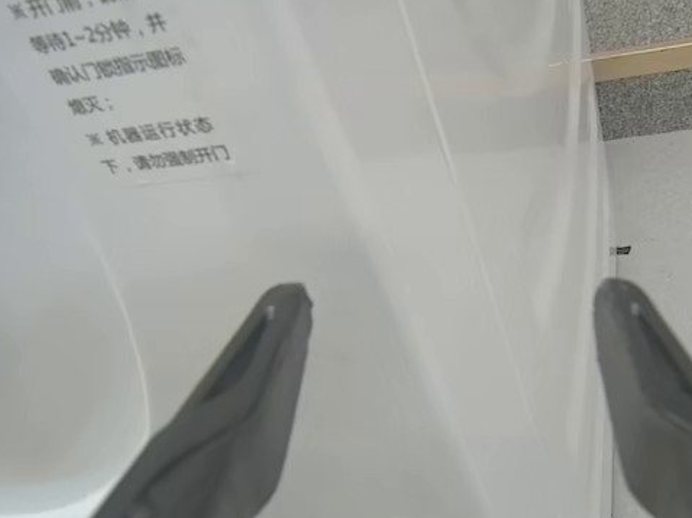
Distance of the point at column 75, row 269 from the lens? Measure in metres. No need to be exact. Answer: About 0.21m.
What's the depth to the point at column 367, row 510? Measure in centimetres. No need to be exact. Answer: About 23cm.
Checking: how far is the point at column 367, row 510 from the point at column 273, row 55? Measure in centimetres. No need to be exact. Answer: About 16cm.
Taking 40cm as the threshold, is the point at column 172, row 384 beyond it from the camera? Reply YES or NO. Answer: NO.
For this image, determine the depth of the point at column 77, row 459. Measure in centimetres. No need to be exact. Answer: About 30cm.
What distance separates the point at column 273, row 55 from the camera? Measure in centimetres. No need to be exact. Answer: About 12cm.
